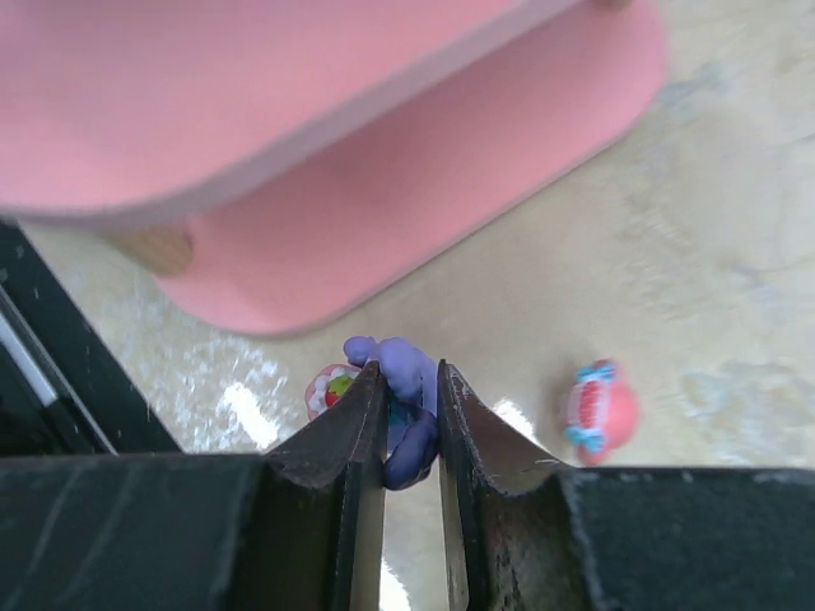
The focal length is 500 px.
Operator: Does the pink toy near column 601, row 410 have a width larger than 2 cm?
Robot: Yes.
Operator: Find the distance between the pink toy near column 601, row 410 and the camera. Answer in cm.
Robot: 25.8 cm.
